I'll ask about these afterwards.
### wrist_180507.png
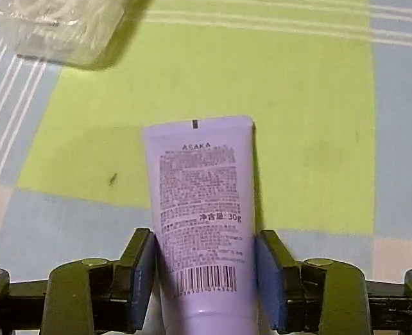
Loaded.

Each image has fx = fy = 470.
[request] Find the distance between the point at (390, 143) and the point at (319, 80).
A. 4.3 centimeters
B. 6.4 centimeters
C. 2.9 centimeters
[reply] A
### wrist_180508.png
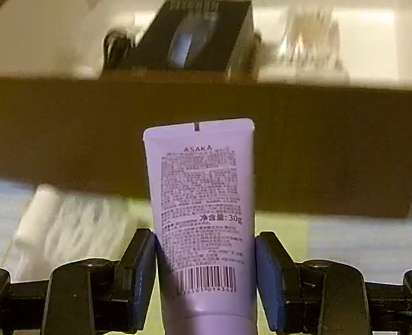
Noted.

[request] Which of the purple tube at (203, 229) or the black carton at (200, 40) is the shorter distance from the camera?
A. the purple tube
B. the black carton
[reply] A
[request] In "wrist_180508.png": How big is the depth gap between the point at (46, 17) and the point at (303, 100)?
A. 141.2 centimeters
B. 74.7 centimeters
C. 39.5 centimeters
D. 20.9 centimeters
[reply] D
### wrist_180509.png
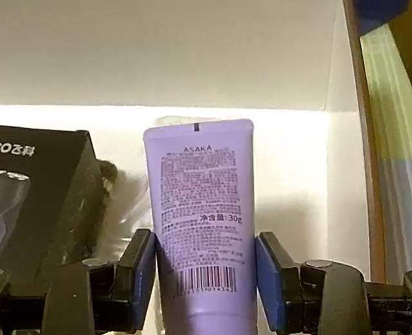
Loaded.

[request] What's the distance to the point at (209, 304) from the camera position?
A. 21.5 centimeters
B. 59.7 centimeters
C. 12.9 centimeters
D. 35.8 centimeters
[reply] C
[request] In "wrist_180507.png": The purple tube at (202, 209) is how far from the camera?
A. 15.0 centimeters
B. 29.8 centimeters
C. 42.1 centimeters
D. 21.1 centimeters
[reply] A
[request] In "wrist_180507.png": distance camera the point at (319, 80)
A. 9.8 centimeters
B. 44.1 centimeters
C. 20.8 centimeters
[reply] C
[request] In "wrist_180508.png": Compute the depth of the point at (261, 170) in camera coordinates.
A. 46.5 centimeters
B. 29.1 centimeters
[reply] B
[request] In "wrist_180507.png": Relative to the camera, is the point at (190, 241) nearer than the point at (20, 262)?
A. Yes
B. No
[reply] A
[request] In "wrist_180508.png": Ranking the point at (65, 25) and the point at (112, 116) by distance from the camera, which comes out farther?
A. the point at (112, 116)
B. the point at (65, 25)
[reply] B
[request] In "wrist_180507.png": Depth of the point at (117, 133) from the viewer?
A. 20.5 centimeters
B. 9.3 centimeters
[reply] A
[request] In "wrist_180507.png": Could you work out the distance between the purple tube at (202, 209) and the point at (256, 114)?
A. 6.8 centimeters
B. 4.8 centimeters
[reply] A
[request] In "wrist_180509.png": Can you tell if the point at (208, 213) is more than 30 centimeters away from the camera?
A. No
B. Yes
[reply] A
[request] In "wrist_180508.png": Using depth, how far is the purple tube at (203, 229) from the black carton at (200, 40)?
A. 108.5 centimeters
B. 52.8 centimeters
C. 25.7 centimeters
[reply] C
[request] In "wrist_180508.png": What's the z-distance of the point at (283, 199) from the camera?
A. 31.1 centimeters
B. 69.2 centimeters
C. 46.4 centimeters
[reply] A
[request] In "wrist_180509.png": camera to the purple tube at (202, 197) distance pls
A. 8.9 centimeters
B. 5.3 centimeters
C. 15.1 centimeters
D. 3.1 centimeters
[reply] C
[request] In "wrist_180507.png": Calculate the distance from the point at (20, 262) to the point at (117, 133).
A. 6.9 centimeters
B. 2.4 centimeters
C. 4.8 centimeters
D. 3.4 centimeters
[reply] A
